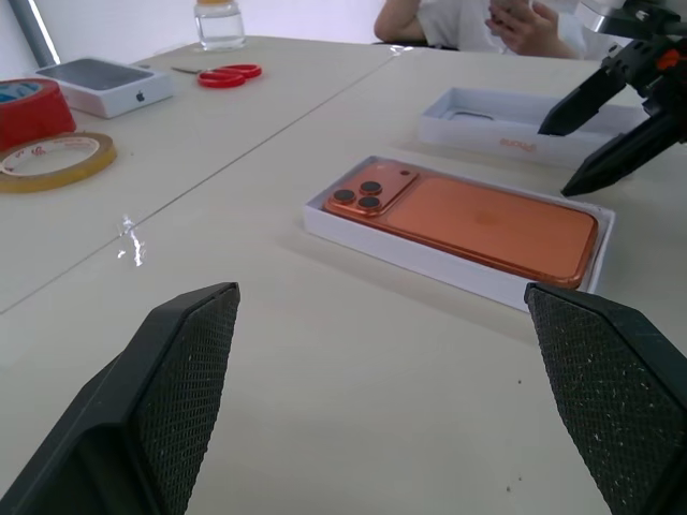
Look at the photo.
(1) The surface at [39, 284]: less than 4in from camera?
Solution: No.
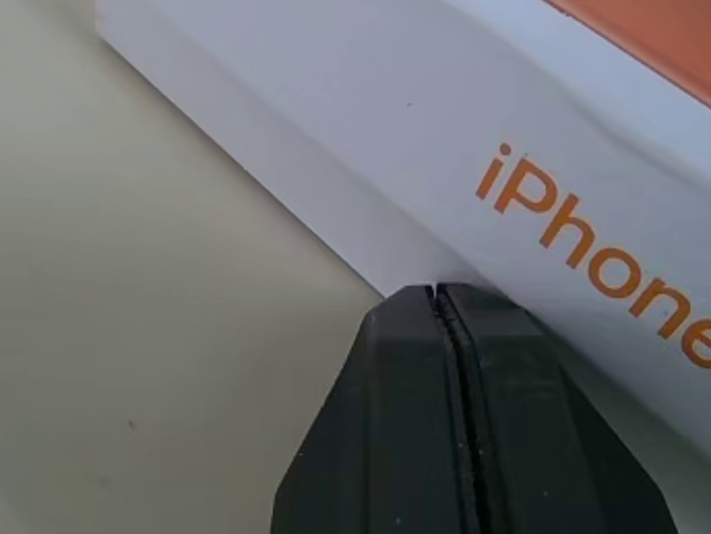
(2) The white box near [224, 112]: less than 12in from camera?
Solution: Yes.
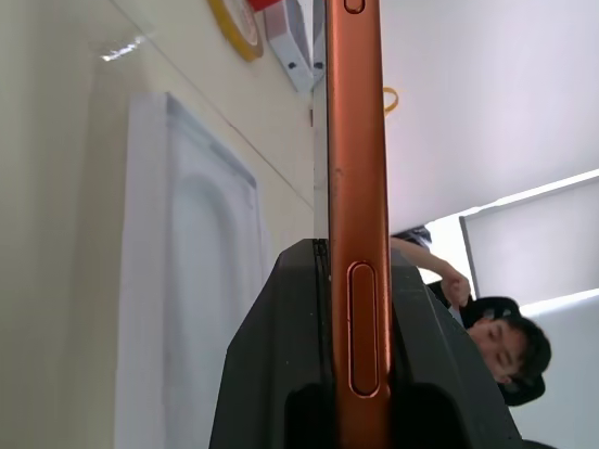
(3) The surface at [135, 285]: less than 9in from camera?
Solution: Yes.
